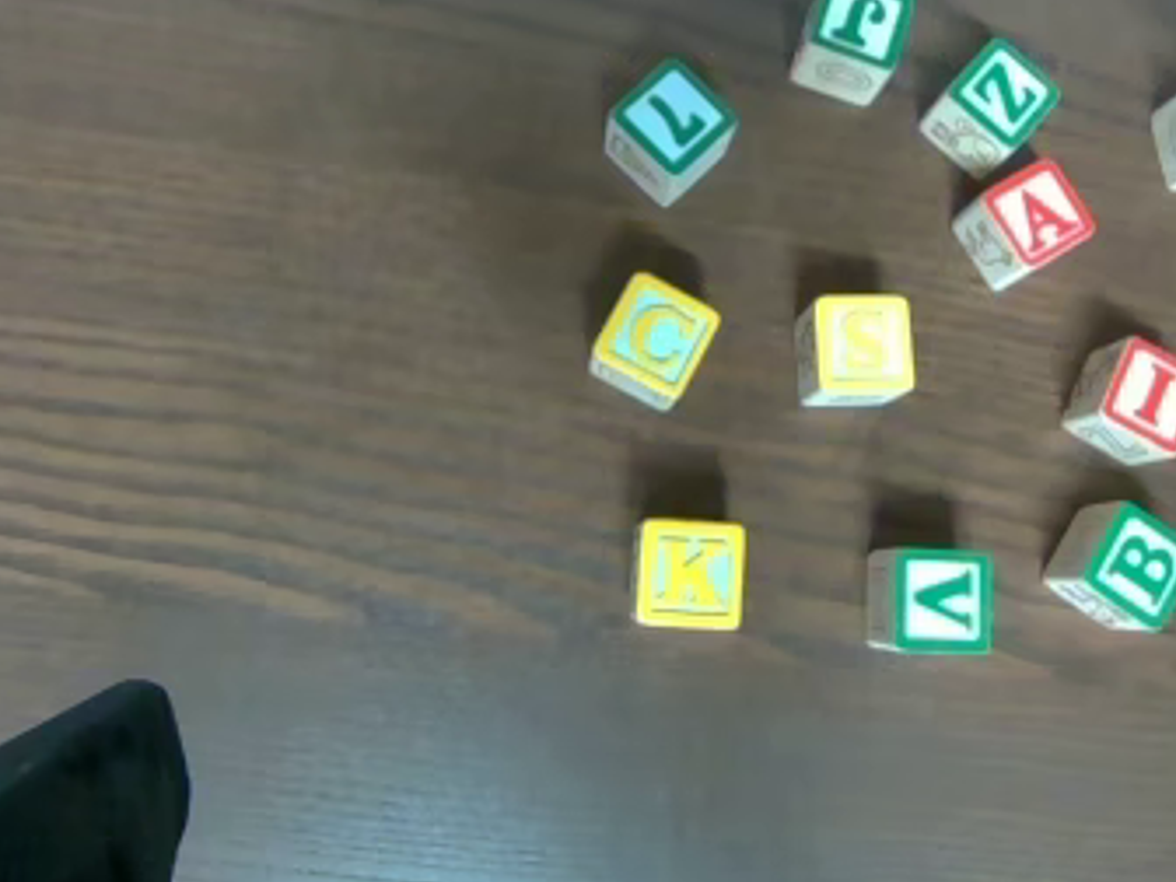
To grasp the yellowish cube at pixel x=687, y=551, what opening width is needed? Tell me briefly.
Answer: I'd say 3.1 centimetres.
